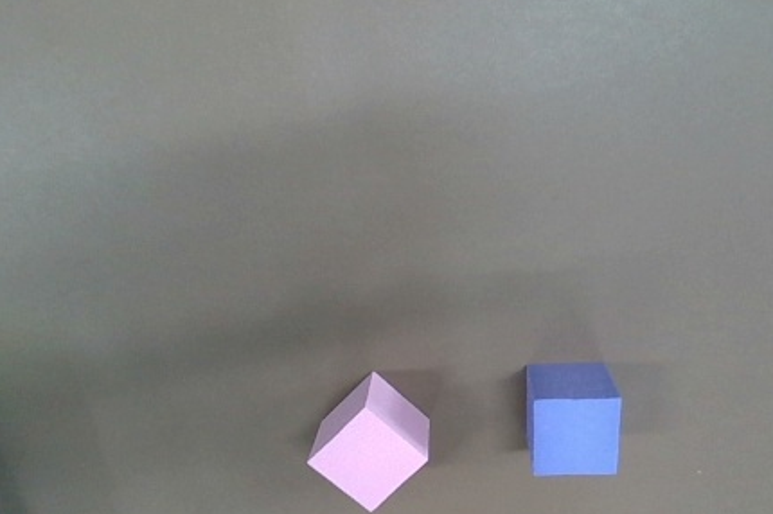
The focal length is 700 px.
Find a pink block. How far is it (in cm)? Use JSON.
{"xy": [373, 437], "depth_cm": 47.6}
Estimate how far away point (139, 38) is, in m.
0.451
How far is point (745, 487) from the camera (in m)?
0.560
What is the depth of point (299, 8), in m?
0.446
